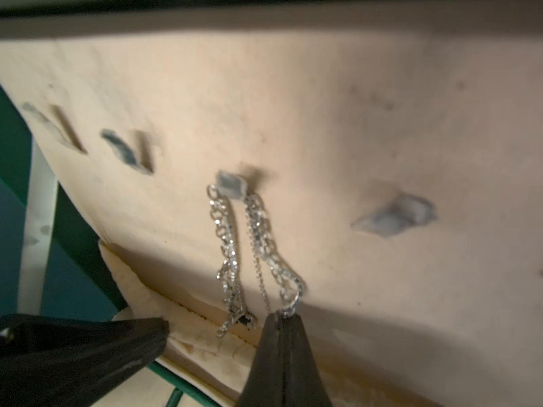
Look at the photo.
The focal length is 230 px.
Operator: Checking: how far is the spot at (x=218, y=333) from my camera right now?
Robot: 12.7 centimetres
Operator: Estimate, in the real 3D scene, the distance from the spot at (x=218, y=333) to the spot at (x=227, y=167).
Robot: 9.7 centimetres
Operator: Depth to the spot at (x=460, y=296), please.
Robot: 6.4 centimetres
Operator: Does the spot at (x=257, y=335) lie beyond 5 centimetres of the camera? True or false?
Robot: true
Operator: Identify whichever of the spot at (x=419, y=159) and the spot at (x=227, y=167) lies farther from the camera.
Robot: the spot at (x=227, y=167)
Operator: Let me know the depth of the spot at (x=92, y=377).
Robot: 9.2 centimetres
